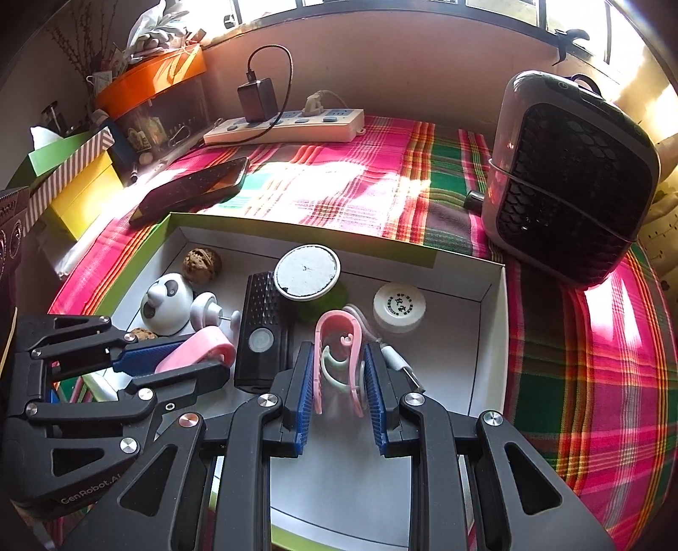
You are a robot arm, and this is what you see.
Question: is the surface at (187, 336) more distant from the lens than the surface at (320, 506)
Return a boolean.
Answer: true

Question: How far away from the viewer does the surface at (408, 490) sit? Reply in plain English.
Answer: 8.8 centimetres.

Question: From where this photo was taken, how far away is the surface at (181, 304)? Reply in plain English.
Answer: I'd say 14.8 centimetres.

Question: Which is the more distant of the surface at (332, 80) and the surface at (256, 282)? Reply in plain English.
Answer: The surface at (332, 80) is deeper.

Question: Work out how far the surface at (181, 304) is from the surface at (256, 282). Reply in plain English.
Answer: I'd say 5.9 centimetres.

Question: Tell me the distance between the surface at (332, 80) and the surface at (320, 506). Reply in plain English.
Answer: approx 53.8 centimetres

